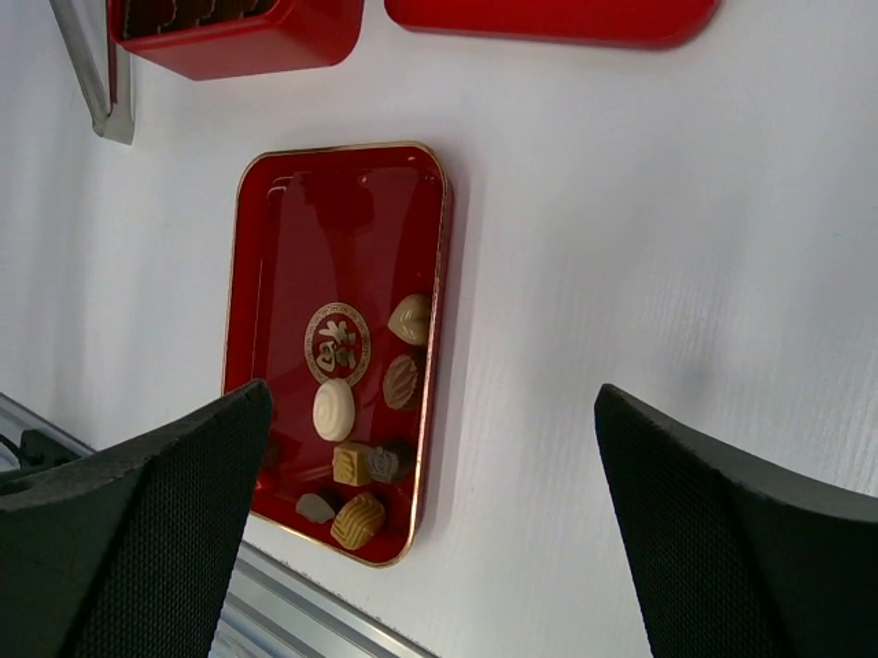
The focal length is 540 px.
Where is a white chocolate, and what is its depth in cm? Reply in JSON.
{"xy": [334, 400], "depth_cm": 32.5}
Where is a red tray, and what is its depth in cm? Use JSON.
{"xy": [343, 226], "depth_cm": 33.6}
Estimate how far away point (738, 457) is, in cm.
9.3
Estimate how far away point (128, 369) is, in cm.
46.4
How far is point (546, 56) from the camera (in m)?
0.270
